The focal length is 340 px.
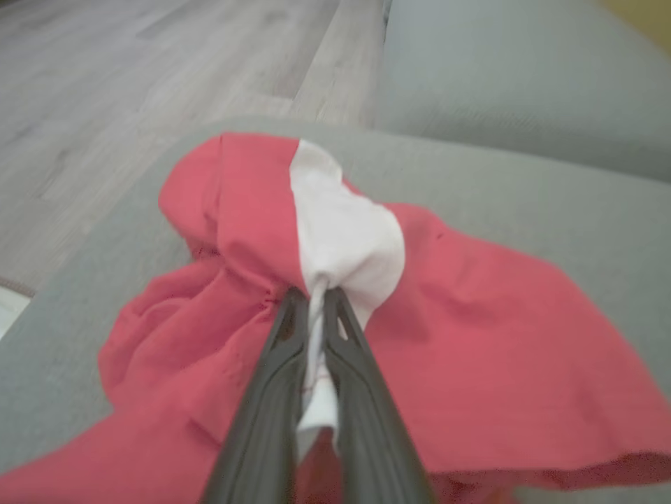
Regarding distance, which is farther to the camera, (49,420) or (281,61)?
(281,61)

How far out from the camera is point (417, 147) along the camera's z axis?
31.5 cm

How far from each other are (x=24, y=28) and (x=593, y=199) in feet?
6.547

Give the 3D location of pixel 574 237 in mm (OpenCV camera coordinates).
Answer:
(165, -10, 242)

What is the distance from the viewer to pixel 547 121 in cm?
45.6

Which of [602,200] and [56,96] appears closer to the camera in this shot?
[602,200]

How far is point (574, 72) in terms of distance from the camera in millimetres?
509

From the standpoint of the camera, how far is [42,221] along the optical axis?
2.228ft

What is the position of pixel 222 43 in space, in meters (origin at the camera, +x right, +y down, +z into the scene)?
(-0.449, -0.833, 1.354)

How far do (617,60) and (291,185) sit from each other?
0.700 meters

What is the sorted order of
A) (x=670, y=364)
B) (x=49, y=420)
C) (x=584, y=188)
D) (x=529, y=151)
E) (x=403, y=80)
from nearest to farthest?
(x=49, y=420) < (x=670, y=364) < (x=584, y=188) < (x=529, y=151) < (x=403, y=80)

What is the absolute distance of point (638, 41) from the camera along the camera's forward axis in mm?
714

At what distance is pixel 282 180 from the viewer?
0.130 m

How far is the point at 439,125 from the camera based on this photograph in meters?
0.475

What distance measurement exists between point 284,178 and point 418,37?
0.633 meters

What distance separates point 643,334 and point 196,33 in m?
1.701

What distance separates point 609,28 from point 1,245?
133.0 cm

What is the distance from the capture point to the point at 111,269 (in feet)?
0.658

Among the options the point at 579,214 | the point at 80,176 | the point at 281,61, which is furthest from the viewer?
the point at 281,61

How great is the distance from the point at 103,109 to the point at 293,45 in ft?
2.588

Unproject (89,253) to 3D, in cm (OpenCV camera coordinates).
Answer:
(-16.0, 0.1, 21.2)

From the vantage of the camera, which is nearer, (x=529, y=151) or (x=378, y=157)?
(x=378, y=157)

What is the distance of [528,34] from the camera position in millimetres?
590
